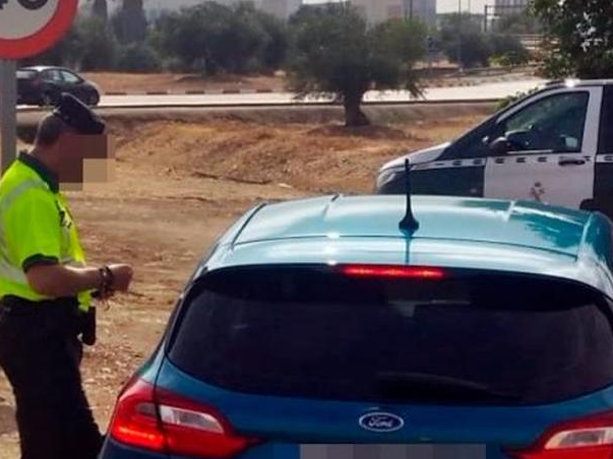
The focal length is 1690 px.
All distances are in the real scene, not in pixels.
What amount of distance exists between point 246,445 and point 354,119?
39.8 metres

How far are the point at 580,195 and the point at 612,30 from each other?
7.48 m

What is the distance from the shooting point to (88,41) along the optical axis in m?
80.2

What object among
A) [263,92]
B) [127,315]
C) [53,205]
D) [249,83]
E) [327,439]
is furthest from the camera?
[249,83]

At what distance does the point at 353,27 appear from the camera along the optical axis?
152 feet

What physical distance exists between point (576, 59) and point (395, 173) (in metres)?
7.92

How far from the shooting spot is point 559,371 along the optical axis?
13.9 ft

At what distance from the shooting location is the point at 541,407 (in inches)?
164

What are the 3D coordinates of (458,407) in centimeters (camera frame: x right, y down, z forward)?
(38, 44, 417)

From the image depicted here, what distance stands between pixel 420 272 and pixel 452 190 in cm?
1247

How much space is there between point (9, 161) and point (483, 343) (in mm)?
4764

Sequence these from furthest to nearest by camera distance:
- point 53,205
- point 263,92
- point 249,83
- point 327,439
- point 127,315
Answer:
point 249,83
point 263,92
point 127,315
point 53,205
point 327,439

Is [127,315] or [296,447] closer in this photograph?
[296,447]

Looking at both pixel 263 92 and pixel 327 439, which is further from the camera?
pixel 263 92

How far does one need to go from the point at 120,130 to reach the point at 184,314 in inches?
1386

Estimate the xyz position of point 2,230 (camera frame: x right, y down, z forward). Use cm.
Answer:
(-103, 0, 575)

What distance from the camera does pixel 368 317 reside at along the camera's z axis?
431 centimetres

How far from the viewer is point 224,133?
37687 millimetres

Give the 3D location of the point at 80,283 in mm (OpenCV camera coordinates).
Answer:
(-742, 179, 5585)

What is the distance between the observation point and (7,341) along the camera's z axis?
18.6ft

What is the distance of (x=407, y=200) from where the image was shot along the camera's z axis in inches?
202

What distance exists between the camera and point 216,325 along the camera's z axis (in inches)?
175

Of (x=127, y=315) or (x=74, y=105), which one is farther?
(x=127, y=315)
